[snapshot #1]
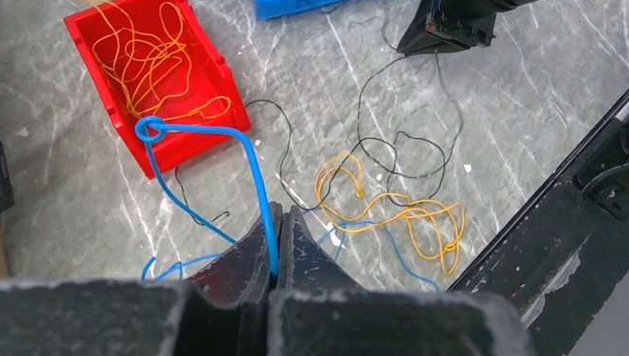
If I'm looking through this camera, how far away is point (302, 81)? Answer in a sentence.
Measured from the camera, point (302, 81) is 49.8 centimeters away.
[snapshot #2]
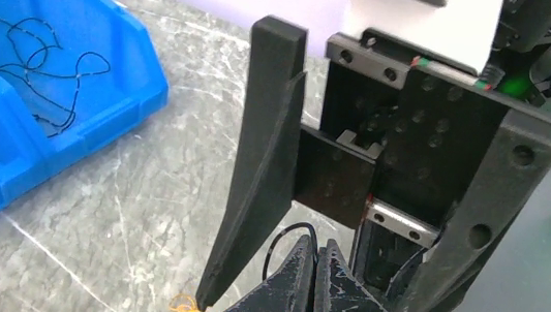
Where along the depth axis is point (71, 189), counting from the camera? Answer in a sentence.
Point (71, 189) is at a depth of 49.0 centimeters.
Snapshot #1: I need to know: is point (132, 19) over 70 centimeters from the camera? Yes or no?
No.
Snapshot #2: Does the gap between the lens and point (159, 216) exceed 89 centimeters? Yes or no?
No.
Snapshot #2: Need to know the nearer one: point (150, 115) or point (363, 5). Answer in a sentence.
Depth-wise, of point (150, 115) and point (363, 5), the nearer is point (363, 5).
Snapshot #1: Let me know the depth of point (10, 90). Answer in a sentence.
The camera is separated from point (10, 90) by 45.5 centimeters.
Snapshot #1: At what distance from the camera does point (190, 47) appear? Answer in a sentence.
The distance between the lens and point (190, 47) is 46.5 centimeters.
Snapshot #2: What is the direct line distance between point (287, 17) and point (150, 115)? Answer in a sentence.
The segment joining point (287, 17) and point (150, 115) has a length of 28.9 centimeters.
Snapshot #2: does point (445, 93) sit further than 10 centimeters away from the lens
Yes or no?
Yes.
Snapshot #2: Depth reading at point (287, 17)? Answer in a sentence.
The z-distance from the camera to point (287, 17) is 73.1 centimeters.
